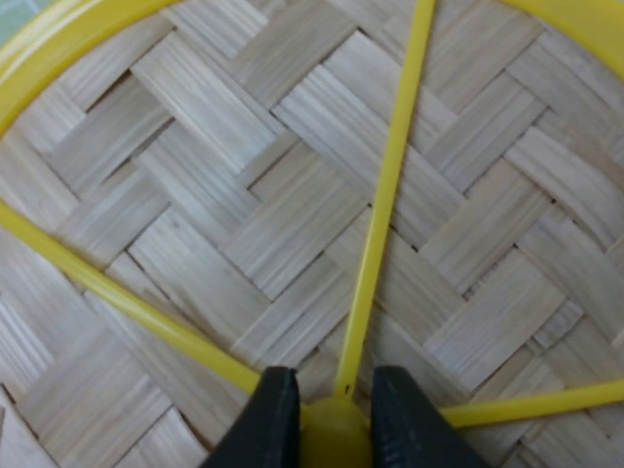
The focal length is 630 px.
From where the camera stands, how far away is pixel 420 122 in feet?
0.47

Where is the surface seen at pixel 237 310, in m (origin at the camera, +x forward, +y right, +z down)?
(0.133, -0.016, 0.016)

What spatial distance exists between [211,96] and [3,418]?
82 mm

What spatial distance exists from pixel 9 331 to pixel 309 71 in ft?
0.29

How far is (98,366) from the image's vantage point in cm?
13.2

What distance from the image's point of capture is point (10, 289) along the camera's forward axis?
14.0cm

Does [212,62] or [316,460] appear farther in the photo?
[212,62]

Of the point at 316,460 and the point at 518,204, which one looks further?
the point at 518,204

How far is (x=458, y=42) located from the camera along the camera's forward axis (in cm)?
14.6

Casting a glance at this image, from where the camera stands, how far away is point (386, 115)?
0.467 feet

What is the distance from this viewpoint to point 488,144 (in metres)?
0.14

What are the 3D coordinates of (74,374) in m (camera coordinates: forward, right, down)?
(0.132, -0.050, 0.030)

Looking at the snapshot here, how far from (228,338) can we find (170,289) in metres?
0.02

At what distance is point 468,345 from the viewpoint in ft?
0.43

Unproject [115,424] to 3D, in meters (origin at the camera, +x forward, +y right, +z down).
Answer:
(0.127, -0.040, 0.039)

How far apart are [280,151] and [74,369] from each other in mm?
64

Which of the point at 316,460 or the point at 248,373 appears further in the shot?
the point at 248,373

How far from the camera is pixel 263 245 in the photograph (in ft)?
0.45

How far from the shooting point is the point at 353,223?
5.36 inches

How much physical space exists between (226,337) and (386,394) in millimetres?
43
